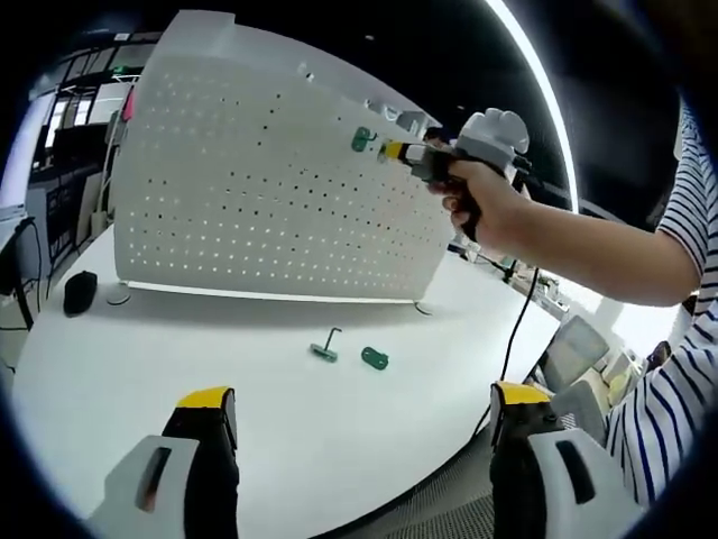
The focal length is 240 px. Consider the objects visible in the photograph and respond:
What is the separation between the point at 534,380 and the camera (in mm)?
951

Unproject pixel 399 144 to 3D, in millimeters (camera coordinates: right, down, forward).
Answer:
(52, -177, 281)

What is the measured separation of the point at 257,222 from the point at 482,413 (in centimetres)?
48.4

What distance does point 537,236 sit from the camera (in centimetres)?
16.5

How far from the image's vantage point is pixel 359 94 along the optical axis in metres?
2.35

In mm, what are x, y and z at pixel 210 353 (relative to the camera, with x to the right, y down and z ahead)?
(-195, 98, 250)

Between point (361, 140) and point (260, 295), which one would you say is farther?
point (260, 295)

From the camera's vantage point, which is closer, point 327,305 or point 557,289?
point 327,305

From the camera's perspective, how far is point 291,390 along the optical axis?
0.849ft

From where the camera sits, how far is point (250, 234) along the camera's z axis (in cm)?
34.3

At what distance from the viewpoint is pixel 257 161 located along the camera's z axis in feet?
0.96

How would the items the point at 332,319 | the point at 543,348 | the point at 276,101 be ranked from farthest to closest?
the point at 543,348
the point at 332,319
the point at 276,101

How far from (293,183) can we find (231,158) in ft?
0.35

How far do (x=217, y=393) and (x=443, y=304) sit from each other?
0.73 m

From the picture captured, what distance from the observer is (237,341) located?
0.29m

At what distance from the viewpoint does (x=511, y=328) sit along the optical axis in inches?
29.99

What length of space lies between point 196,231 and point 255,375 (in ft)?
0.74
